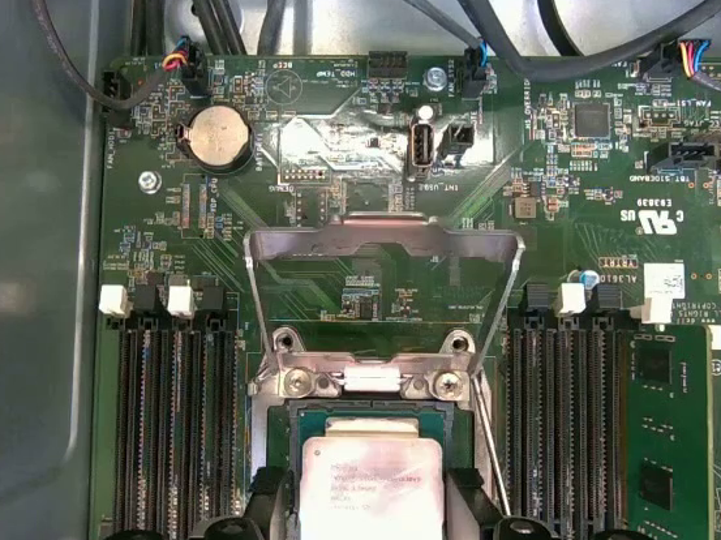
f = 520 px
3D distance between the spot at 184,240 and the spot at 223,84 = 54 millimetres.
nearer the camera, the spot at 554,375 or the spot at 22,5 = The spot at 22,5.
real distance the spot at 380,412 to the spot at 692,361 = 86 millimetres.
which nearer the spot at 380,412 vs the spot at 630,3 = The spot at 380,412.
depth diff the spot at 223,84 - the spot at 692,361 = 36 millimetres.
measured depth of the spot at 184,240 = 168 millimetres.
